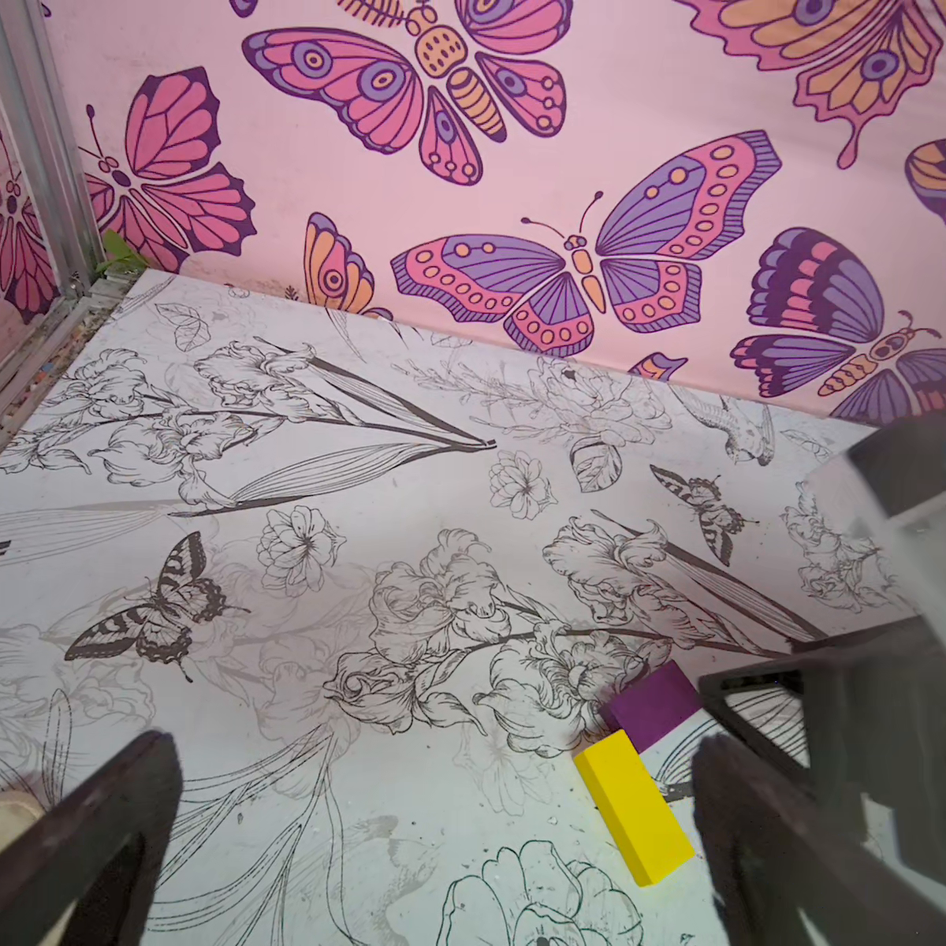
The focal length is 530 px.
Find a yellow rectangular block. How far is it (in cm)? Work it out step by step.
Location: (654, 845)
Edge pixels: (607, 824), (660, 793)
Apparent size = sqrt((660 - 607)**2 + (824 - 793)**2) = 61 px
True size ~ 3.3 cm
Depth = focal length * true size / apparent size = 530 * 3.3 / 61 = 28.7 cm
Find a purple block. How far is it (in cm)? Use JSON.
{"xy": [649, 707], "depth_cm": 31.2}
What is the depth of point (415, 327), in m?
0.526
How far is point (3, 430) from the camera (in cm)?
37.5
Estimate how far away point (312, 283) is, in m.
0.530
